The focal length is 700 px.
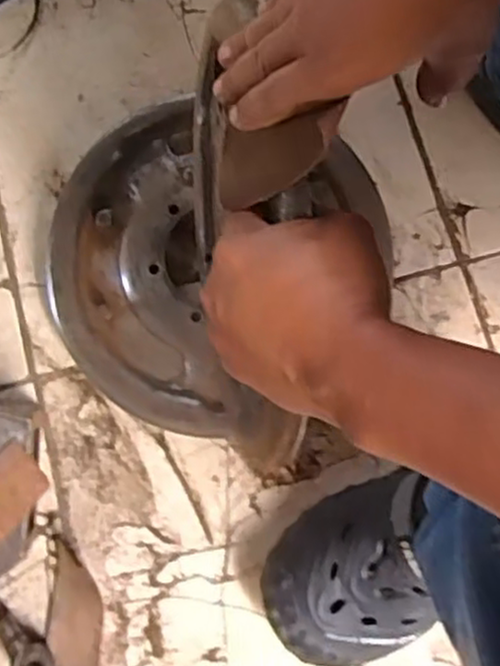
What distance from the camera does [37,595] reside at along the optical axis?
656 millimetres

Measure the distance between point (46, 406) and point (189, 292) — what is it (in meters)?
0.166

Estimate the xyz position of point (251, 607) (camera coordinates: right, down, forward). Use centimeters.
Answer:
(-0.2, 22.2, 65.5)

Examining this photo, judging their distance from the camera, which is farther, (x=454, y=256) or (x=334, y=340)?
(x=454, y=256)

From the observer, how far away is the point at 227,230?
1.126 feet

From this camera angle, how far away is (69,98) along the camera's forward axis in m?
0.651

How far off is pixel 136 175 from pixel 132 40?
14.8 centimetres

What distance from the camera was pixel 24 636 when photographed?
2.082ft

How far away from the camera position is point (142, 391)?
62.1 centimetres

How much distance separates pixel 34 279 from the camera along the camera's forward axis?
65.4cm

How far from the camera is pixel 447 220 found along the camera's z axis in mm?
646

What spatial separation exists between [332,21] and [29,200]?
45.2 centimetres

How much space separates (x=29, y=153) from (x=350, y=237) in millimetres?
433

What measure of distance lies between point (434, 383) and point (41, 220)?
18.65 inches

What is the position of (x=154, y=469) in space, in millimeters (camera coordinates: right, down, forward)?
(-87, 115, 659)

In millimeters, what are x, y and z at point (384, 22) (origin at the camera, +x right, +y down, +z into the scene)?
(52, -120, 259)

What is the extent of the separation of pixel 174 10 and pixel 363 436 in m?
0.513

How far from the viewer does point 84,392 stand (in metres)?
0.657

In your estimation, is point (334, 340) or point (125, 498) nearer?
point (334, 340)

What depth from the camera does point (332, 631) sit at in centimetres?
60.0
